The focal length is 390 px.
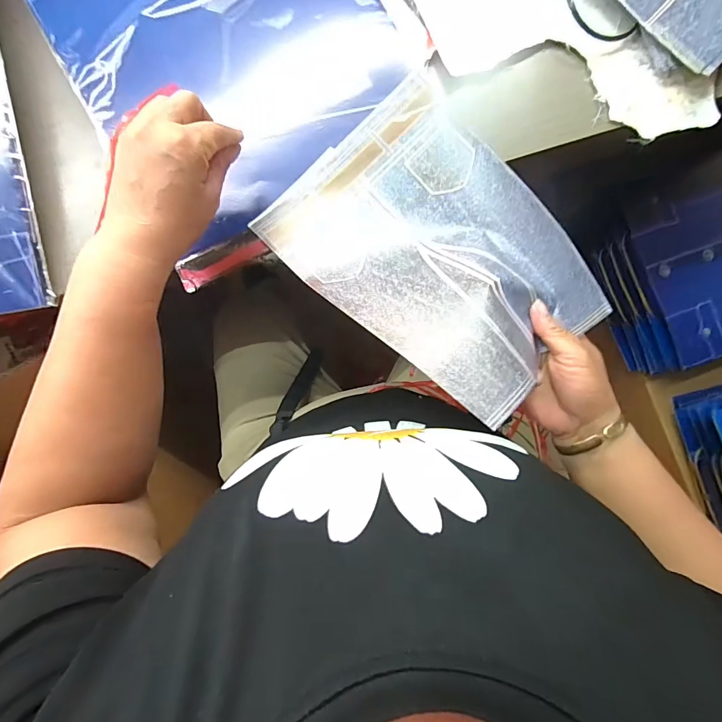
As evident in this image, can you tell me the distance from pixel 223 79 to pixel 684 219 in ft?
2.16

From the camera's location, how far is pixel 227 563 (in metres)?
0.19

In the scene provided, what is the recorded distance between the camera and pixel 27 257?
38.0cm

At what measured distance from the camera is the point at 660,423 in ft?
2.26

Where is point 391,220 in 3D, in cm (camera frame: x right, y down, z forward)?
(2.8, -13.1, 36.4)

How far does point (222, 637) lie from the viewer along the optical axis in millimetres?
162

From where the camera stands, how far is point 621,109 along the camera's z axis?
38.1 cm

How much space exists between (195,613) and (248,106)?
0.39 metres

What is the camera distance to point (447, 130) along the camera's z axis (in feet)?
1.18

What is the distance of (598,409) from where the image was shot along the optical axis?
0.32 metres

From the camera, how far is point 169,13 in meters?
0.35

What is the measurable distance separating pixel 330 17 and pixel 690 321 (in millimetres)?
594

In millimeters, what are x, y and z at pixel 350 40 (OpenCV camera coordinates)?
(-10, -300, 367)

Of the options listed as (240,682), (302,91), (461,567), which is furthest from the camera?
(302,91)

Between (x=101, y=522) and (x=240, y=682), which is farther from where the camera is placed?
(x=101, y=522)

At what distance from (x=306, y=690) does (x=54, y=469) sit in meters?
0.23

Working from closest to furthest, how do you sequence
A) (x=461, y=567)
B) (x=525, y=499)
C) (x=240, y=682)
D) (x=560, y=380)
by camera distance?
(x=240, y=682) < (x=461, y=567) < (x=525, y=499) < (x=560, y=380)

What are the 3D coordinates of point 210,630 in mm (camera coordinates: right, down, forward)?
(-64, 115, 167)

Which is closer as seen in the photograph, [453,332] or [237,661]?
[237,661]

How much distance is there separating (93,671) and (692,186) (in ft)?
2.77

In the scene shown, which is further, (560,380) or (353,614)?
(560,380)

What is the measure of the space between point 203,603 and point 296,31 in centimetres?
45.2

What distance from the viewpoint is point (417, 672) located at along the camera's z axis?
14.5 centimetres
